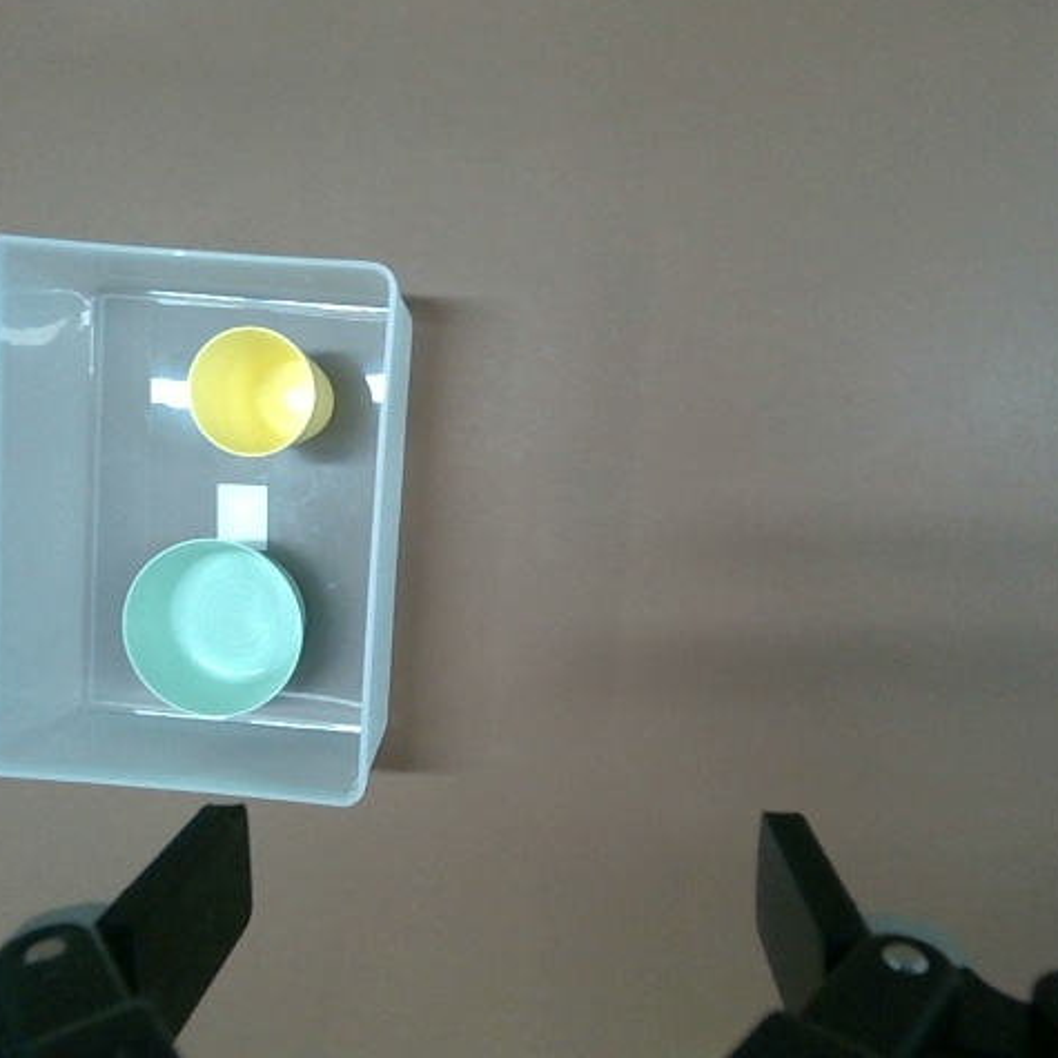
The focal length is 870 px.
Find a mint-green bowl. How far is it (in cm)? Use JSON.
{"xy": [210, 606], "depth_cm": 60.9}
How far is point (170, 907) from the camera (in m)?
0.119
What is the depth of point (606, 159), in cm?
57.8
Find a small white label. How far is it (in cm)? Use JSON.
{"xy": [239, 502], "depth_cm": 60.4}
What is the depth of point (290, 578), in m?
0.598
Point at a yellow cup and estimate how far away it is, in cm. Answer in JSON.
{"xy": [259, 395], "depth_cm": 58.9}
